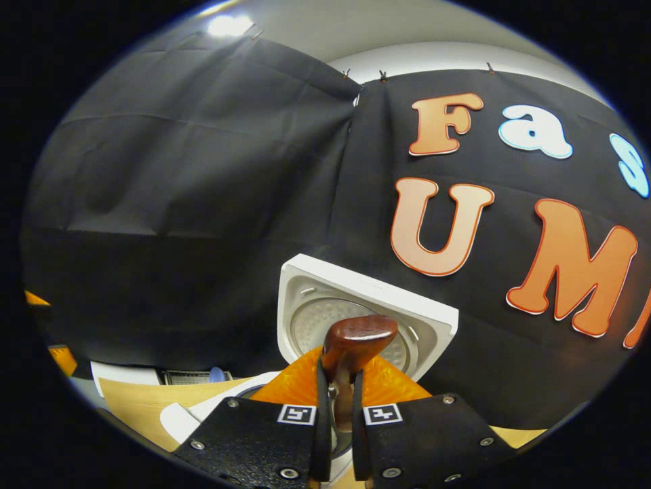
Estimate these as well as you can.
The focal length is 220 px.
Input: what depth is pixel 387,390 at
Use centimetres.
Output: Approx. 7.8cm.
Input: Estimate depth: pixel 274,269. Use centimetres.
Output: Approx. 90.4cm.
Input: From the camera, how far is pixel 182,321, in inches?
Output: Approx. 28.5in.
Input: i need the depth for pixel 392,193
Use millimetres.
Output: Approx. 708mm.
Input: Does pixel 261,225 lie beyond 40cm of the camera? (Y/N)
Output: Y.
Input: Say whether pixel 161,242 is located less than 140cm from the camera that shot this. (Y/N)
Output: Y.
